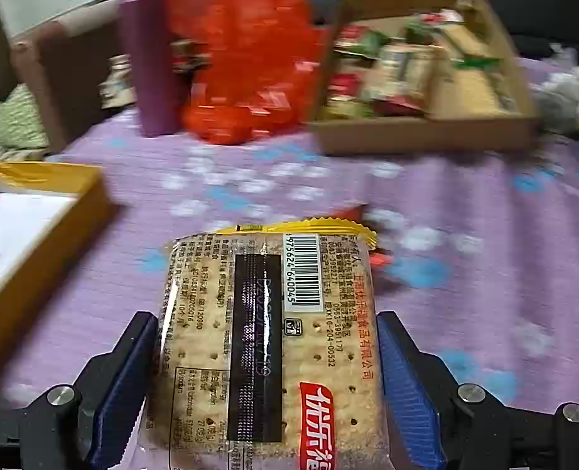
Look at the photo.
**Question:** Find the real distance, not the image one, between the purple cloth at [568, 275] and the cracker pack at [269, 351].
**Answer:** 0.211 metres

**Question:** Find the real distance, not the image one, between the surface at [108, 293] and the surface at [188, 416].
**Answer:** 0.201 metres

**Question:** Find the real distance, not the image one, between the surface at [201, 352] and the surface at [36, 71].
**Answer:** 1.423 metres

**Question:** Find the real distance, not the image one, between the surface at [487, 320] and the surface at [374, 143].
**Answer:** 0.183 metres

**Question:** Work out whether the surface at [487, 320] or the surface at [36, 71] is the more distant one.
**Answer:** the surface at [36, 71]

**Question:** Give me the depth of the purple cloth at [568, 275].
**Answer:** 0.203 metres

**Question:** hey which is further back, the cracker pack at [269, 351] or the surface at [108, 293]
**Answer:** the surface at [108, 293]

